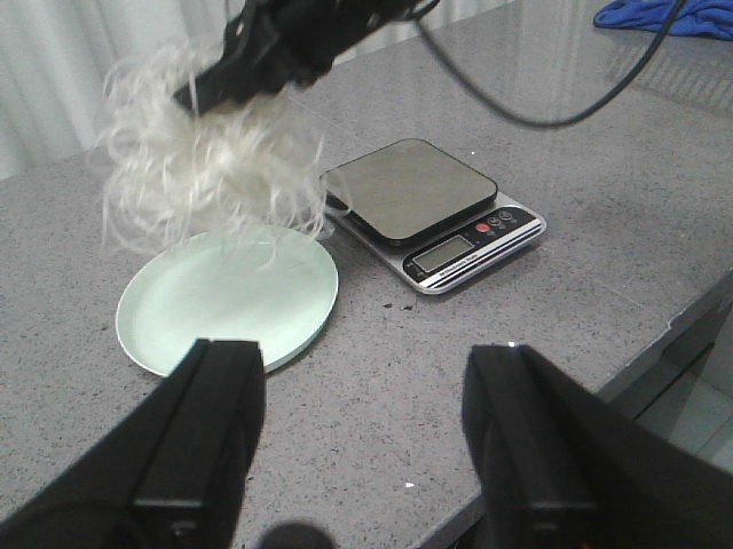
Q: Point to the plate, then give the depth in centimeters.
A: [230, 297], 49 centimeters
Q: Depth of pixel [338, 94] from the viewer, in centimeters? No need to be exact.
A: Approximately 81 centimeters.
